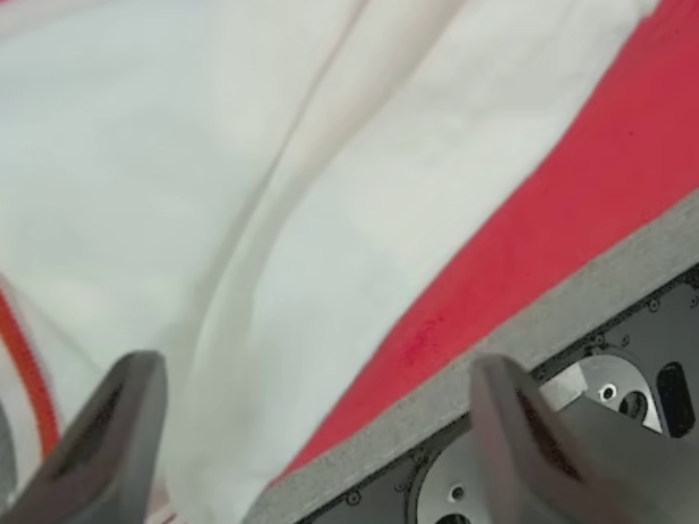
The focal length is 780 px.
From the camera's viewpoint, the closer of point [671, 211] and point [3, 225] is point [3, 225].
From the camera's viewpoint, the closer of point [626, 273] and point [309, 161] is point [309, 161].
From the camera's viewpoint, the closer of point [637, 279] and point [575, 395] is point [637, 279].
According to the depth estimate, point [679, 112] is 19.9cm from the camera.
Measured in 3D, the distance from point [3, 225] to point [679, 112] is 15.8cm.
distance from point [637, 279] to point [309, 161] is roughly 12.5cm
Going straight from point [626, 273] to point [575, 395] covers 31.7cm.
